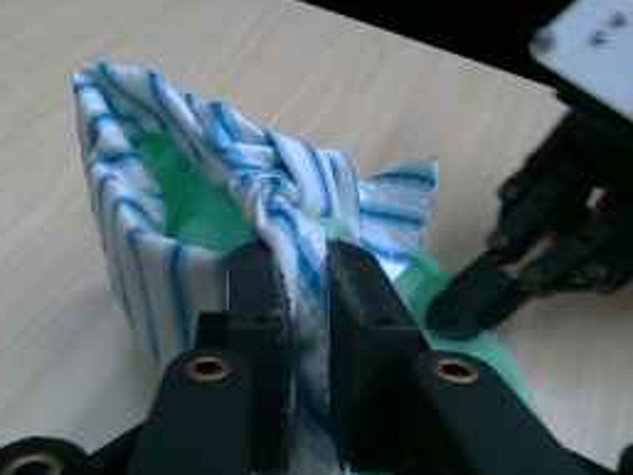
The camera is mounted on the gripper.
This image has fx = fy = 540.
**Which has the larger distance to the camera, point (67, 427) or point (437, 409)?**
point (67, 427)

**What's the depth to point (129, 217) (inches)?**
4.9

**Okay, point (195, 62) versus point (235, 222): which one's closer to the camera?**
point (235, 222)

**In this picture, how far from the camera is point (365, 395) (inches)?**
3.1

**Where along the depth axis is point (328, 126), counting from the camera (inches)?**
13.7

